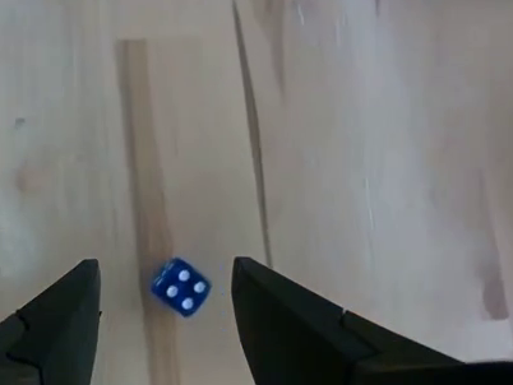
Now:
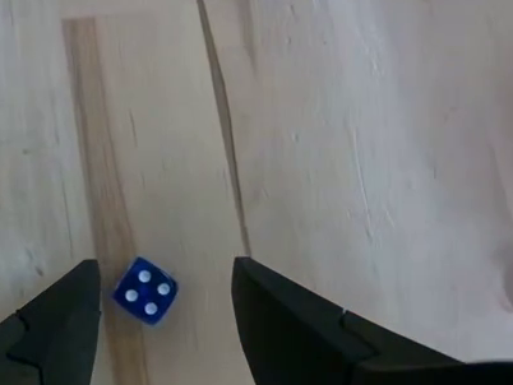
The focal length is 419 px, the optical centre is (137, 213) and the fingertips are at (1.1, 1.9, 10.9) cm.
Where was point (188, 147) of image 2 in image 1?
[221, 162]
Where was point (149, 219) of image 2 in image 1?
[187, 225]
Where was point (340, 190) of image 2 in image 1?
[349, 206]
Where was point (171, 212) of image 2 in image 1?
[205, 219]
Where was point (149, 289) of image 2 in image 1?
[186, 286]
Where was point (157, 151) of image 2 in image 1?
[194, 164]
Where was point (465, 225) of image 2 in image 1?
[454, 243]
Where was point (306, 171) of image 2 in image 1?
[322, 188]
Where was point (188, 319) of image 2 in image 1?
[219, 314]
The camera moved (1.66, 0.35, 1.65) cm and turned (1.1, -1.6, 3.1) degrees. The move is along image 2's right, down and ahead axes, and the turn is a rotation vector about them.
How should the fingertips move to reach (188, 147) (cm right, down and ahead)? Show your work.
Match in image 1: (221, 162)
Lens distortion: small
With the camera's turn undone = (221, 162) rotated by (-1.1, 1.6, -3.1) degrees = (230, 165)
Parallax in x = 230 − 188 = 42 px
Pixels from centre = 230 − 137 = 93 px
Depth = (focal length × move right − pixels from centre × move ahead) / parallax = (419 × 1.66 − 93 × 1.65) / 42 = (695.54 − 153.45) / 42 = 542.09 / 42 = 12.9 cm
Right of the camera = (x − centre x) × depth / focal length = (188 − 137) × 12.9 / 419 = 1.6 cm
Down from the camera = (y − centre y) × depth / focal length = (147 − 213) × 12.9 / 419 = -2.0 cm
From the fingertips = (right, down, depth) − fingertips = (1.6, -2.0, 12.9) − (1.1, 1.9, 10.9) = (0.5, -3.9, 2.0) cm
Between the fingers? no
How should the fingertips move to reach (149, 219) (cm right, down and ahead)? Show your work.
Match in image 1: (187, 225)
Lens distortion: small
With the camera's turn undone = (187, 225) rotated by (-1.1, 1.6, -3.1) degrees = (200, 230)
Parallax in x = 200 − 149 = 51 px
Pixels from centre = 200 − 137 = 63 px
Depth = (focal length × move right − pixels from centre × move ahead) / parallax = (419 × 1.66 − 63 × 1.65) / 51 = (695.54 − 103.95) / 51 = 591.59 / 51 = 11.6 cm
Right of the camera = (x − centre x) × depth / focal length = (149 − 137) × 11.6 / 419 = 0.3 cm
Down from the camera = (y − centre y) × depth / focal length = (219 − 213) × 11.6 / 419 = 0.2 cm
From the fingertips = (right, down, depth) − fingertips = (0.3, 0.2, 11.6) − (1.1, 1.9, 10.9) = (-0.8, -1.7, 0.7) cm
Between the fingers? maybe
